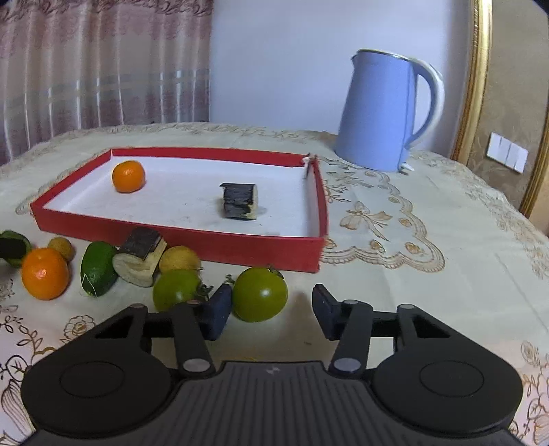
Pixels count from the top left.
From the look of it, the spot at (480,271) is 21.5 cm from the camera.
The spot at (244,208) lies at roughly 24.3 cm from the camera.
From the lens, the spot at (295,351) is about 14.4 cm away.
Along the camera's viewing axis, the spot at (184,160) is 34.7 cm out.
The spot at (295,351) and the spot at (244,208) are 14.3 cm apart.
Of the spot at (169,187) and the spot at (194,36), the one in front from the camera's view is the spot at (169,187).
